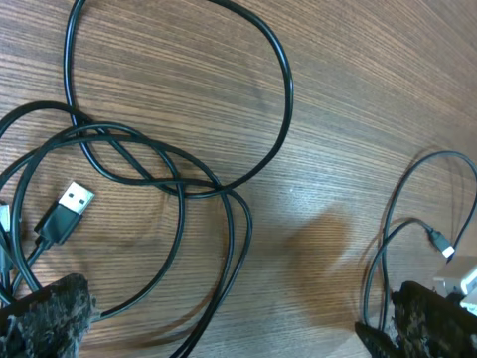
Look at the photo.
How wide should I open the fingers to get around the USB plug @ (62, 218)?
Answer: The USB plug @ (62, 218) measures 15 mm across.
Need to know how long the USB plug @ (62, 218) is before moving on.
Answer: Lengthwise, the USB plug @ (62, 218) comes in at around 33 mm.
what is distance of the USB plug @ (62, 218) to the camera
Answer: The camera's distance to the USB plug @ (62, 218) comes out to 157 mm.
